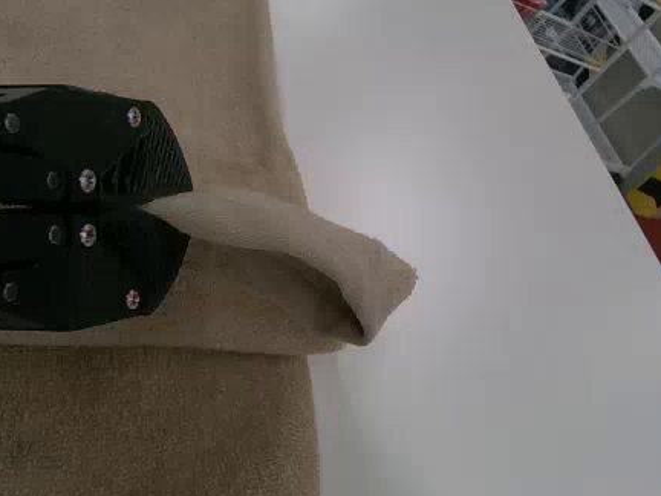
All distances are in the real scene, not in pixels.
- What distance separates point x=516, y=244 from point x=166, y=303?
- 26.5 cm
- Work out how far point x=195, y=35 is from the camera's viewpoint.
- 37.9 cm
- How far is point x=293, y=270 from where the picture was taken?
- 28.5 cm
